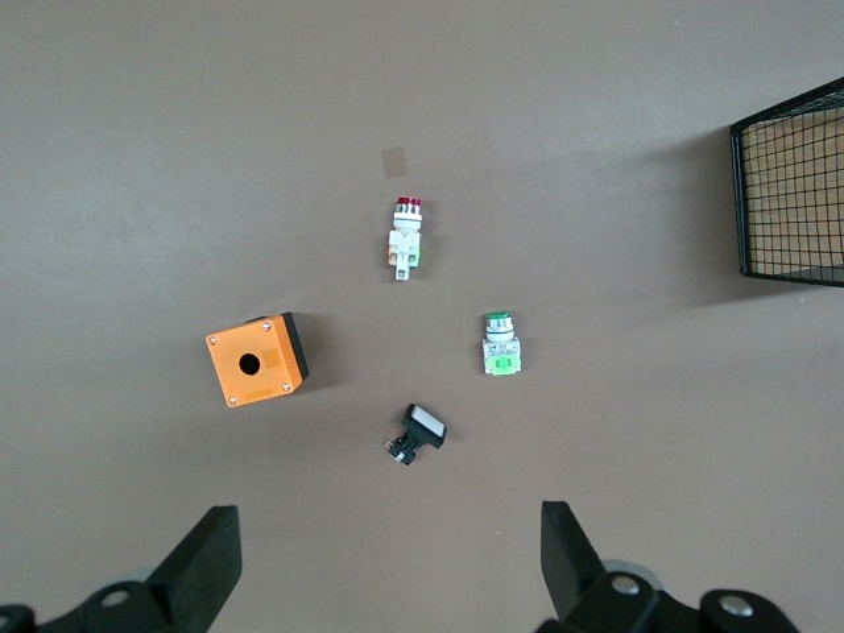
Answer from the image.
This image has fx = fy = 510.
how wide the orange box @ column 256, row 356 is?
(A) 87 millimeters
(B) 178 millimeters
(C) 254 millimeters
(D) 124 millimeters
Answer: (A)
